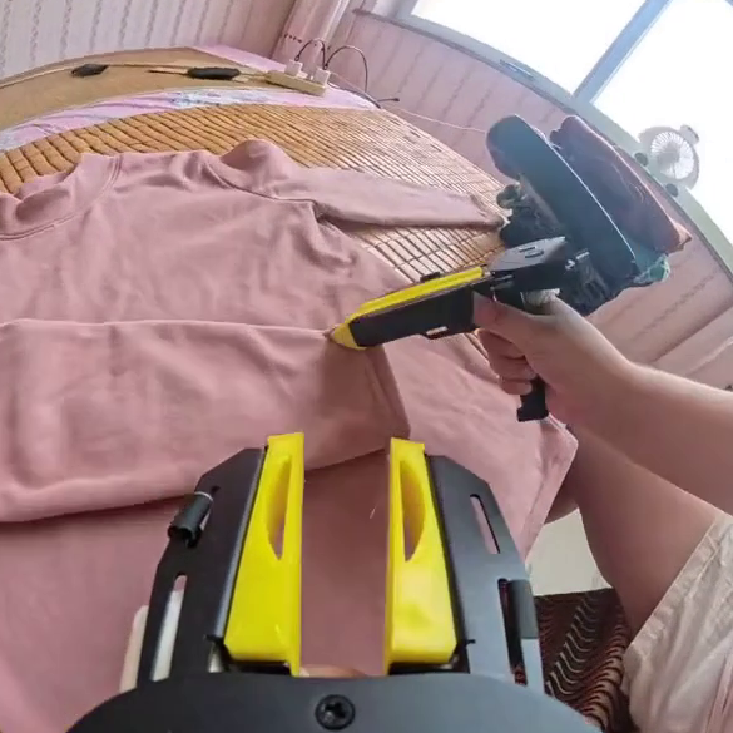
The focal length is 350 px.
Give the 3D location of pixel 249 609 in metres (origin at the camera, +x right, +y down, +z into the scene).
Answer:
(-0.024, 0.048, 0.057)

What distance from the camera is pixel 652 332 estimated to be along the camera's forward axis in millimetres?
1255

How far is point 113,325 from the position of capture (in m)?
0.208

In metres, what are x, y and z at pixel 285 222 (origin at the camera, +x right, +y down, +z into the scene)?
(-0.080, -0.149, 0.344)

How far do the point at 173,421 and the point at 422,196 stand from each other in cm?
55.0

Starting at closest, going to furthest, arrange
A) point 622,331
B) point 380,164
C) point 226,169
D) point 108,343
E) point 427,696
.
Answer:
point 427,696
point 108,343
point 226,169
point 380,164
point 622,331

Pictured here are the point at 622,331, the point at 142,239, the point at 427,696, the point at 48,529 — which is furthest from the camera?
the point at 622,331

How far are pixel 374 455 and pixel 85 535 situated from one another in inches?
7.18

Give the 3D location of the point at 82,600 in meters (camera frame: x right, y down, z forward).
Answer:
(-0.141, 0.108, 0.112)

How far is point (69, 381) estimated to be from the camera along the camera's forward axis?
0.174 metres

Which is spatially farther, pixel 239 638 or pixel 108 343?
pixel 108 343

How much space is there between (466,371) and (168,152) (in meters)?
0.445

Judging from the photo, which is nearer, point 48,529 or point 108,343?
point 48,529

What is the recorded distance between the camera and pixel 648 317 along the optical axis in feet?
4.107

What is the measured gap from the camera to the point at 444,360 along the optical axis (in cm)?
31.6

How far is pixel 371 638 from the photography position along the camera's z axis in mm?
157

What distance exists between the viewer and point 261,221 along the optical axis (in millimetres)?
337

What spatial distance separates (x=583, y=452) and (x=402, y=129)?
3.127ft

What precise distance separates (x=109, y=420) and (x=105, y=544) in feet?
0.238

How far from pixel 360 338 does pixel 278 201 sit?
219 mm

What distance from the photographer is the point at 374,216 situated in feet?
1.460

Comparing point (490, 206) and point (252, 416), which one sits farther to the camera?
point (490, 206)

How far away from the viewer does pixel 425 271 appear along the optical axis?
1.424ft
